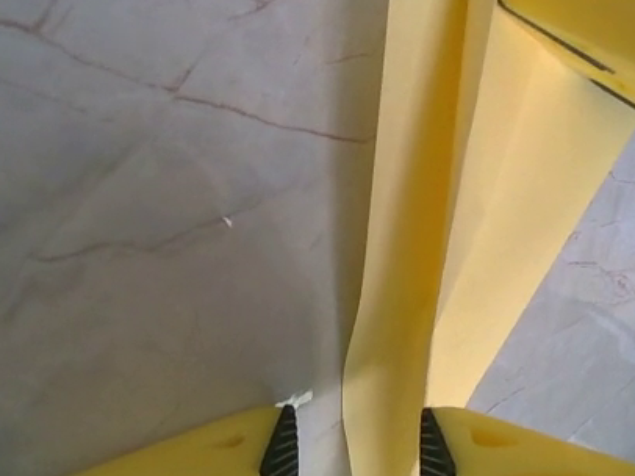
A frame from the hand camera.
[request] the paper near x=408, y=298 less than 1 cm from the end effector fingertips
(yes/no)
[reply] No
